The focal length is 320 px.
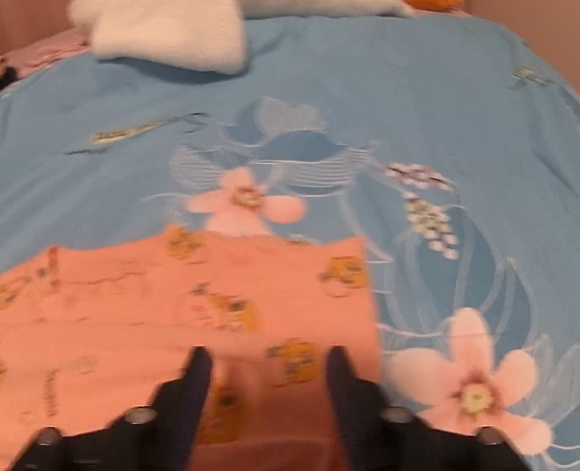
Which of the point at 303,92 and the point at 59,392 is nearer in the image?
the point at 59,392

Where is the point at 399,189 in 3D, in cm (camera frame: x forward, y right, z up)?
(23.5, 8.3, 3.6)

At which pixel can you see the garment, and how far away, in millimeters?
(115,332), 168 millimeters

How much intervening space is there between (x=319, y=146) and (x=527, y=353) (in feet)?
0.74

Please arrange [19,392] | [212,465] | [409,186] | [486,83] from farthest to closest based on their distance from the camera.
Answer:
[486,83] > [409,186] > [19,392] > [212,465]

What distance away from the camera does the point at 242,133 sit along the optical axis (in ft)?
1.01

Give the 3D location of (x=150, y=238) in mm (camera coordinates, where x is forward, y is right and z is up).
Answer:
(221, -102, 0)

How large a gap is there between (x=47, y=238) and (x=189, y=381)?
24.0 centimetres

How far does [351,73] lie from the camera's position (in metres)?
0.35

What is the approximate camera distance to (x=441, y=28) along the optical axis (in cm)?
41.4

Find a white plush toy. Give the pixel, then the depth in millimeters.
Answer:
(219, 12), 340 millimeters

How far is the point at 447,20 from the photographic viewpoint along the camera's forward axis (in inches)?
17.50

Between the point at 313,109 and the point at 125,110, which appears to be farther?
the point at 125,110

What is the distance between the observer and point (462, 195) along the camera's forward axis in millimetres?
228

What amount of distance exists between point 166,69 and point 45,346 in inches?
14.91

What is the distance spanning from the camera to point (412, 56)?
1.198 feet

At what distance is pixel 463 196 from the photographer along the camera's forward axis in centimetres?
22.8

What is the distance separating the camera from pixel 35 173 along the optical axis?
11.73 inches

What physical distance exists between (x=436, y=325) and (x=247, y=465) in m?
0.12
